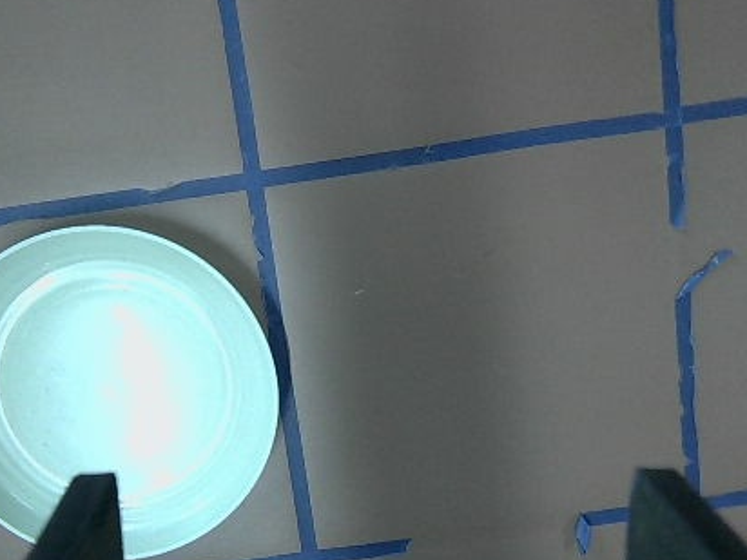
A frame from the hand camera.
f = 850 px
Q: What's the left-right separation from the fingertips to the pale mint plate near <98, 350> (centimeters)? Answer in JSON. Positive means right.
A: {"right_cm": -14.3}
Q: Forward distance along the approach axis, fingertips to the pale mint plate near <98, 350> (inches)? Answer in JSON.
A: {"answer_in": 12.8}
